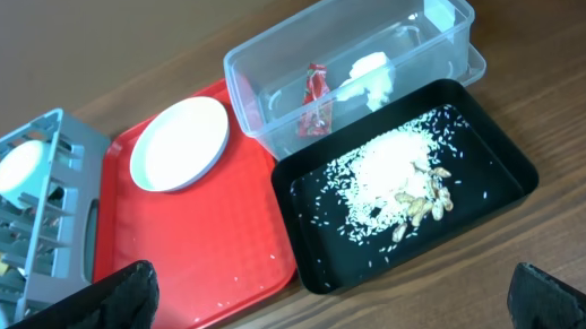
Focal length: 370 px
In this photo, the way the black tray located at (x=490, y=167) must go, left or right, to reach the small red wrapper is left.
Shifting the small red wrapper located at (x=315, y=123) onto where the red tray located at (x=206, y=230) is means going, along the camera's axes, 0.152 m to the left, 0.144 m down and 0.042 m forward.
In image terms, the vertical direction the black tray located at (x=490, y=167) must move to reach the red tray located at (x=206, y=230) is down.
